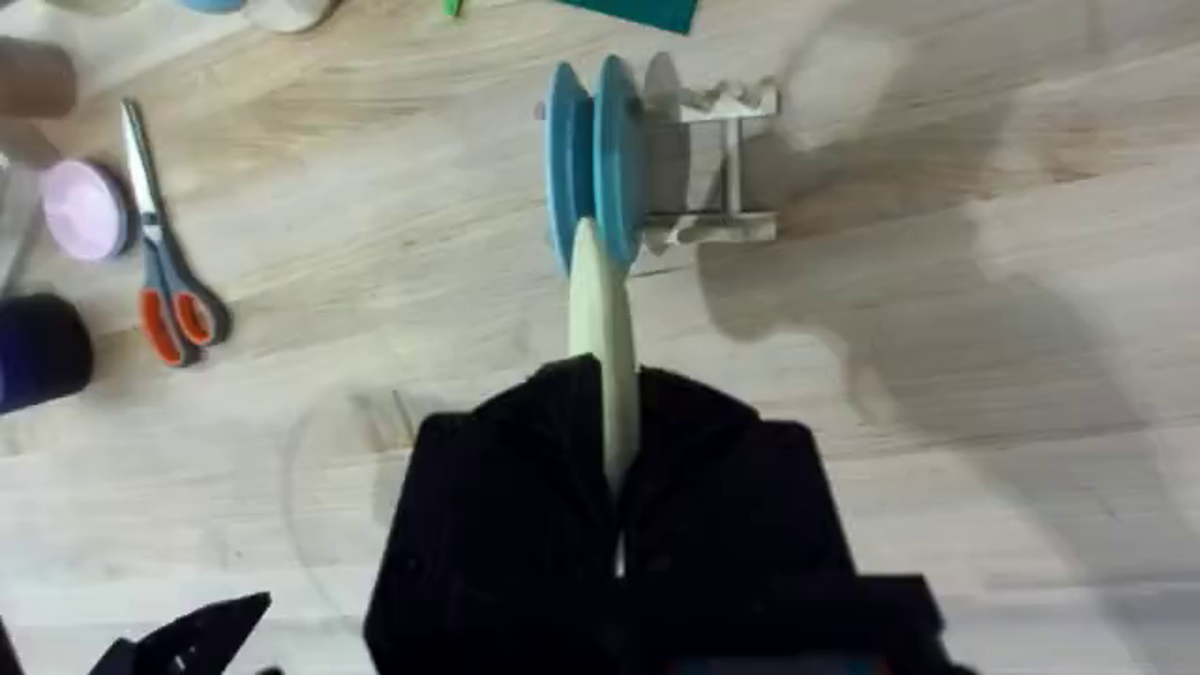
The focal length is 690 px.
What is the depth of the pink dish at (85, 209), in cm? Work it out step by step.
Physical size: about 8.0 cm
Edge pixels: (73, 159), (104, 259)
Size in pixels = sqrt((104 - 73)^2 + (259 - 159)^2) = 105 px
Depth = focal length * physical size / size in pixels = 690 * 8.0 / 105 = 52.6 cm
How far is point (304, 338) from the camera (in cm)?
52.4
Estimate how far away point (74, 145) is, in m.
0.557
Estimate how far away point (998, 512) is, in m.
0.393
